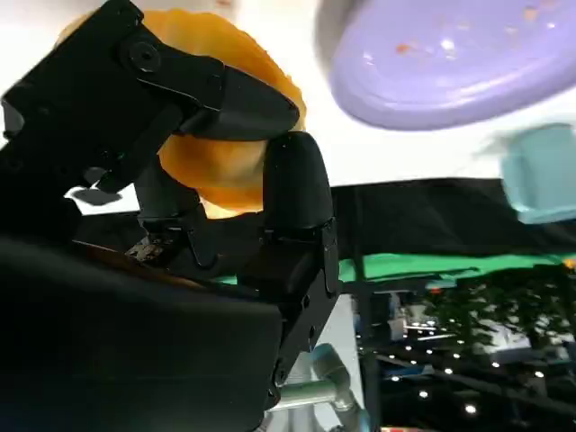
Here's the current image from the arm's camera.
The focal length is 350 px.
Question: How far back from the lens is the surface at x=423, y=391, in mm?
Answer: 4524 mm.

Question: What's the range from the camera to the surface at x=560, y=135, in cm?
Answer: 38.0 cm.

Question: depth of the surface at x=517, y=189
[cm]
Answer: 38.1 cm.

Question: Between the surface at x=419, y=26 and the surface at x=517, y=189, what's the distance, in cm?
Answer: 25.6 cm.

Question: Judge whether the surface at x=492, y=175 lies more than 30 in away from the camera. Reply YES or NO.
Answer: NO.

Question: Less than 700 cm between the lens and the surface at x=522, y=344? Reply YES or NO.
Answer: YES.

